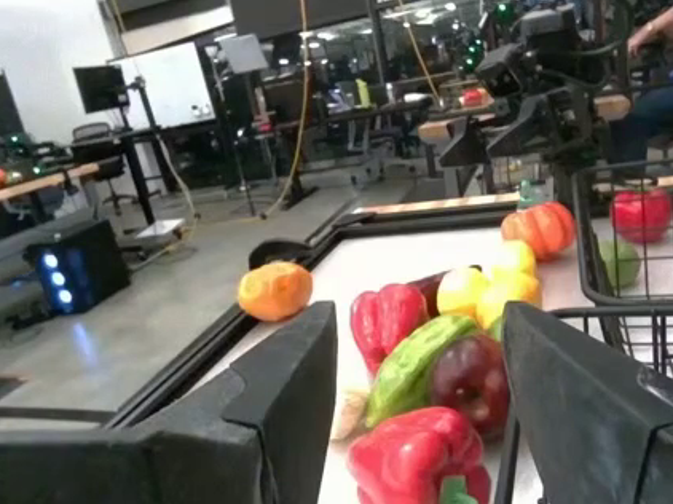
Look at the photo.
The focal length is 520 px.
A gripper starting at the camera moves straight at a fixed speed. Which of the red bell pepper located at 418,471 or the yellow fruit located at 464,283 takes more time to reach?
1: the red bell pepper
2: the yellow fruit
2: the yellow fruit

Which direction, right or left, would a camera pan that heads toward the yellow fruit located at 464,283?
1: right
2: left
1: right

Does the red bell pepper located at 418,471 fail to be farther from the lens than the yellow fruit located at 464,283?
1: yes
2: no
1: yes

